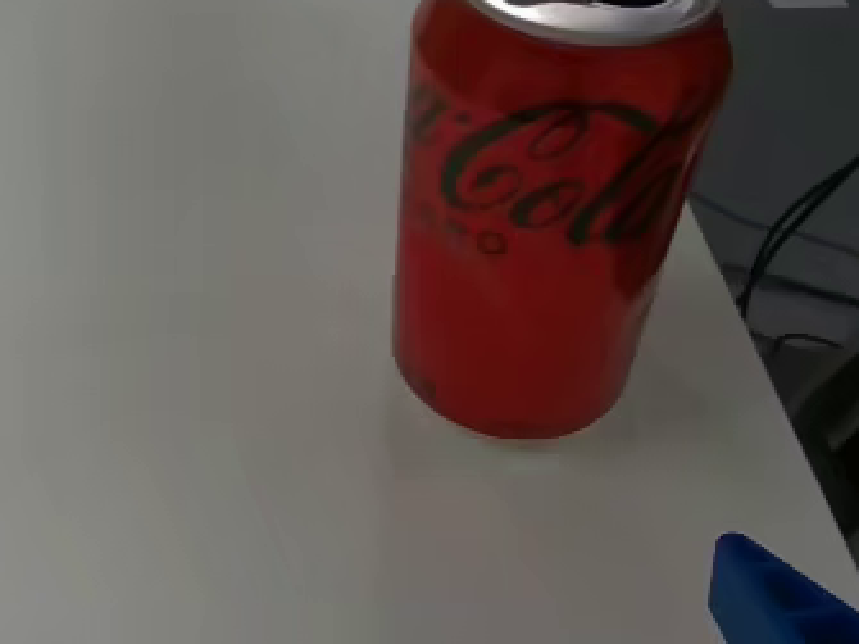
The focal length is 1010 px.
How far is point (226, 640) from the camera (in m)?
0.23
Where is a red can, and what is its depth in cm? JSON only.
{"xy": [560, 101], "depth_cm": 18.7}
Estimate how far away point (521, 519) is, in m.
0.25
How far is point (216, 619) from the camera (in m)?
0.23
